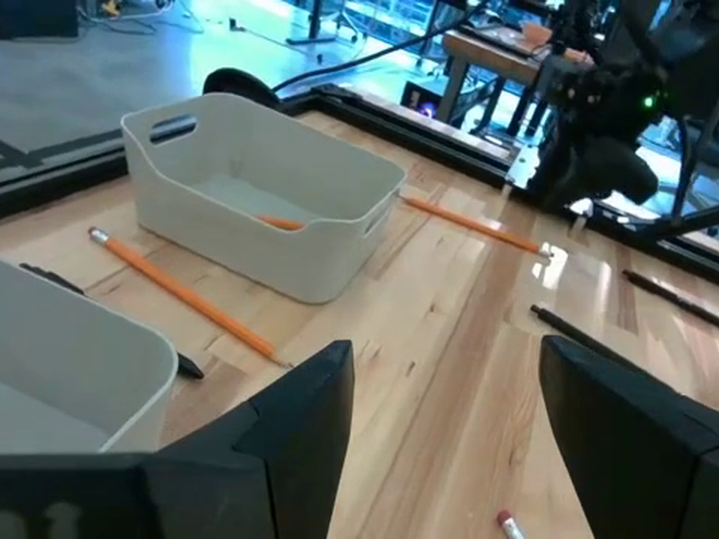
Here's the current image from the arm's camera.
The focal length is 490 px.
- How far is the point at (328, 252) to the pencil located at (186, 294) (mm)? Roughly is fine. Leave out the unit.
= 102
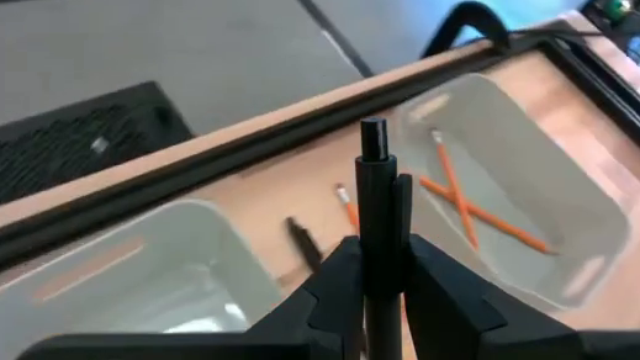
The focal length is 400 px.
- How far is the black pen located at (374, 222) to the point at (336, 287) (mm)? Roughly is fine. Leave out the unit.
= 26
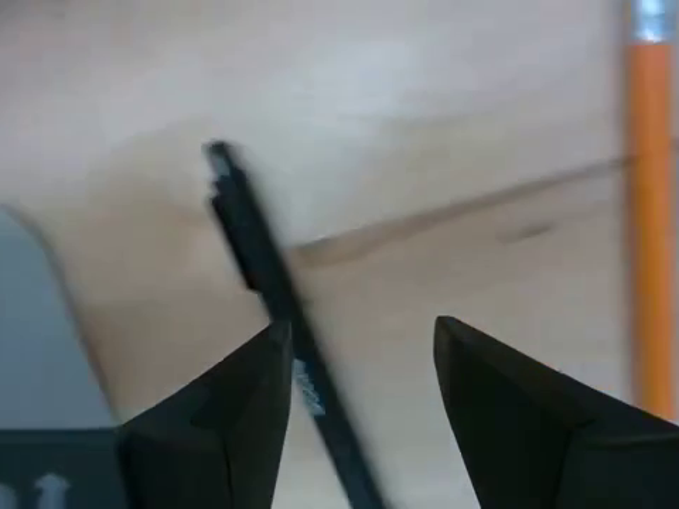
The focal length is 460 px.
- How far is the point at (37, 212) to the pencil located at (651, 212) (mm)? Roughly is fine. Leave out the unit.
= 173
